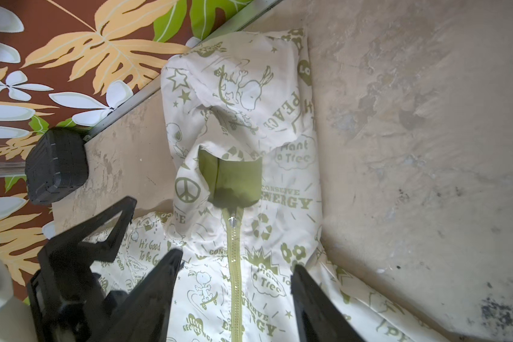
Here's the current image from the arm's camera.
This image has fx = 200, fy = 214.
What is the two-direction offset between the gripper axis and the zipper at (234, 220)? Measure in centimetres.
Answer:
It's 0.4 centimeters to the right and 9.3 centimeters down.
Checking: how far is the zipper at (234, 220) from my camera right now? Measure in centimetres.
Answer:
I'd estimate 26.3 centimeters.
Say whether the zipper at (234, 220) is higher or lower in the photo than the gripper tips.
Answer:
The zipper at (234, 220) is higher in the photo.
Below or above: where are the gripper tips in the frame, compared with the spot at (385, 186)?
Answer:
The gripper tips appear below the spot at (385, 186) in the frame.
